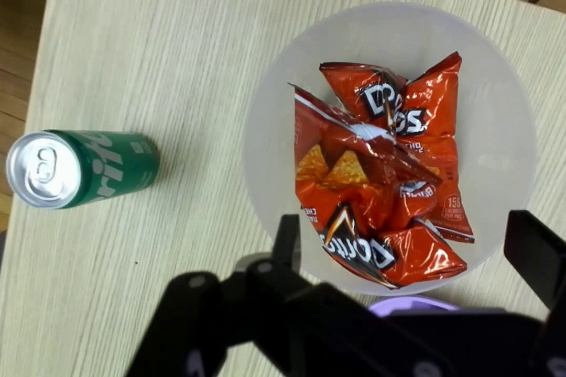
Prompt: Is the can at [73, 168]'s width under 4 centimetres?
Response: No.

